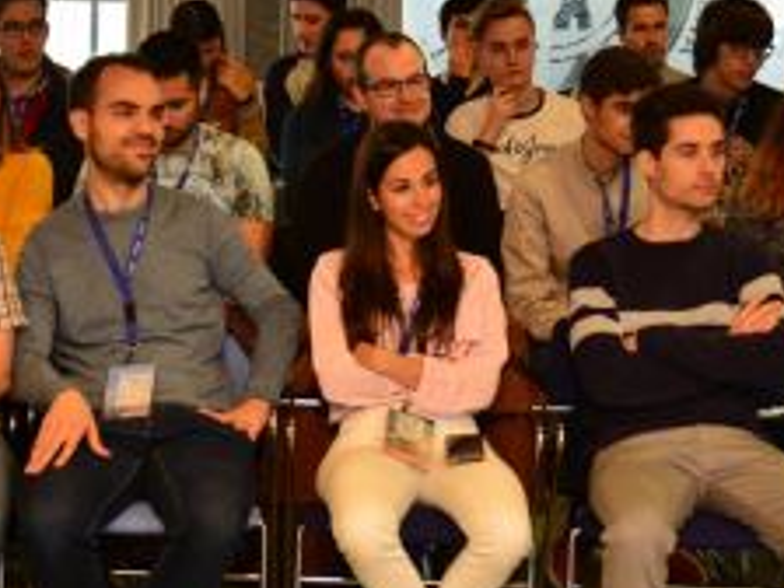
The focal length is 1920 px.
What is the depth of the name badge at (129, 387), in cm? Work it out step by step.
Edges: (129, 363), (129, 418)
Real size ≈ 11.1 cm
Apparent size = 418 - 363 = 55 px
Depth = focal length · real size / apparent size = 1920 · 11.1 / 55 = 387.5 cm
